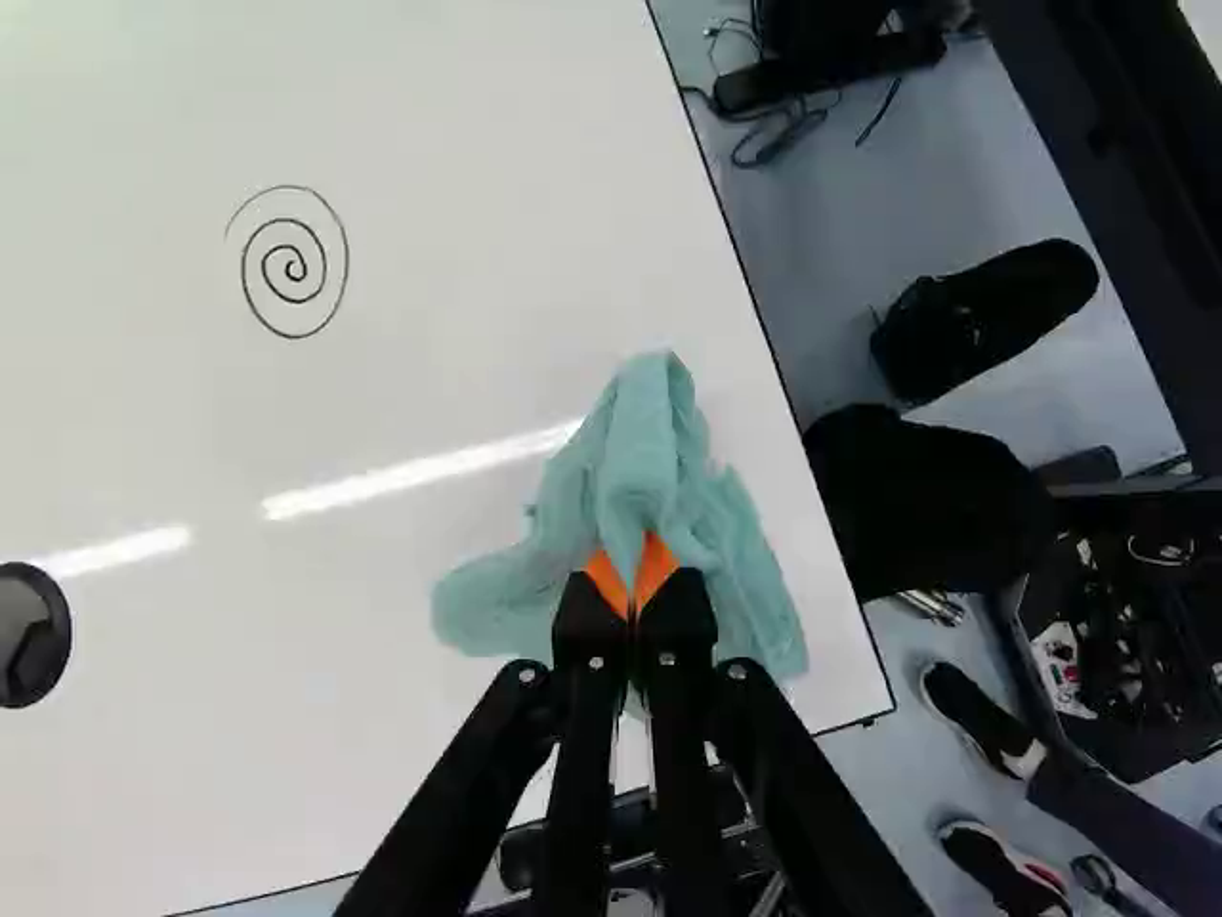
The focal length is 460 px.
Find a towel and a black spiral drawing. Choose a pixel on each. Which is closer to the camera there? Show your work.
Towel: pixel (634, 472), depth: about 19.1 cm
Black spiral drawing: pixel (291, 234), depth: about 28.5 cm
Comparison: 19.1 < 28.5
Closer: towel
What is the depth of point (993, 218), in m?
1.100
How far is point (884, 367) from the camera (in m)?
1.039
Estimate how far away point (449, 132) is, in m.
0.292
